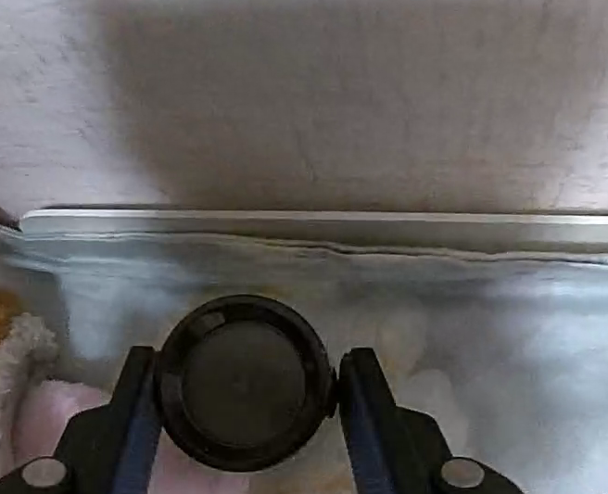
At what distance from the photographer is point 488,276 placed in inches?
6.64

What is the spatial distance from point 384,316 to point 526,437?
58mm

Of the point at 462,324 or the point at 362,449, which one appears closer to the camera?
the point at 362,449

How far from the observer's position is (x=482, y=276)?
0.554 ft

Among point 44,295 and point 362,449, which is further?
point 44,295

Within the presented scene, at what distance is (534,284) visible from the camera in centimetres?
16.5

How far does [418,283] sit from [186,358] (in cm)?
8.0

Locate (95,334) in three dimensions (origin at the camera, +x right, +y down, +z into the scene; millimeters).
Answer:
(-73, 31, 190)

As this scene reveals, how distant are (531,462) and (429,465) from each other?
3.36 inches

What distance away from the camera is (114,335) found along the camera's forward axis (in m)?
0.19

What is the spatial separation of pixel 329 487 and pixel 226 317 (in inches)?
2.71

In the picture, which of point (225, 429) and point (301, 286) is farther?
point (301, 286)

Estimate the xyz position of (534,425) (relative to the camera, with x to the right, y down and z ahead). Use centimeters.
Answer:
(6.8, 5.2, 15.2)

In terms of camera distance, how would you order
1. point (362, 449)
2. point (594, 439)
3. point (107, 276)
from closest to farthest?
point (362, 449) < point (594, 439) < point (107, 276)

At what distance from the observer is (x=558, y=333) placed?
0.16 meters

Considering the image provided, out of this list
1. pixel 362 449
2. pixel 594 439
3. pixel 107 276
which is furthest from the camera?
pixel 107 276

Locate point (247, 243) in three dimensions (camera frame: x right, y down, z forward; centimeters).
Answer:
(-1.8, -0.1, 17.8)

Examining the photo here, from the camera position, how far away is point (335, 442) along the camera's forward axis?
16.0 cm

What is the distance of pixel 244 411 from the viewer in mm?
120

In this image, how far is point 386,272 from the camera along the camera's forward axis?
0.17 m

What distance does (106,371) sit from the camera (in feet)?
0.60

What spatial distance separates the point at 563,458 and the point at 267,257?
0.364 ft

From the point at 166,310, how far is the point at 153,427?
0.268 ft
